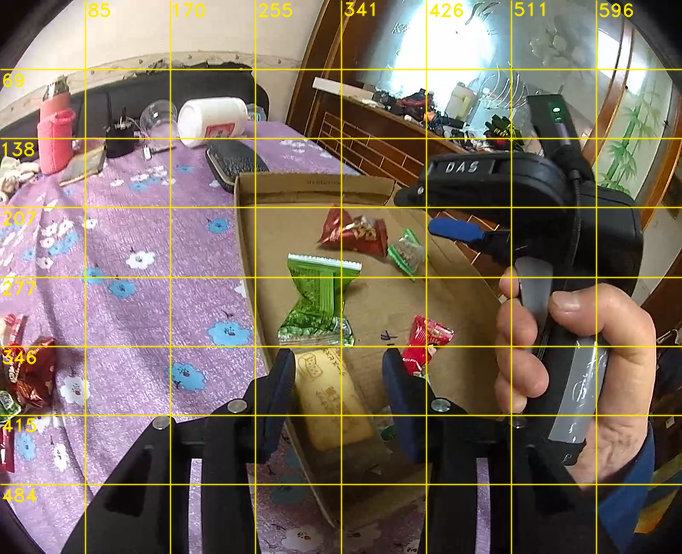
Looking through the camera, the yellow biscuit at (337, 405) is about 12.5 cm away.
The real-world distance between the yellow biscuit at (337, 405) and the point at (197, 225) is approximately 21.4 cm.
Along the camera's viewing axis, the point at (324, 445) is 11.3 cm out.
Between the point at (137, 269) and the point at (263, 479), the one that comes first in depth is the point at (263, 479).
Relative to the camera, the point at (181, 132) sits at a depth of 33.9 cm.
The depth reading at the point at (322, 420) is 12.1 cm.
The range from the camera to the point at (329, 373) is 13.5 cm.
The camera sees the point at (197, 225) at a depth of 23.0 cm.
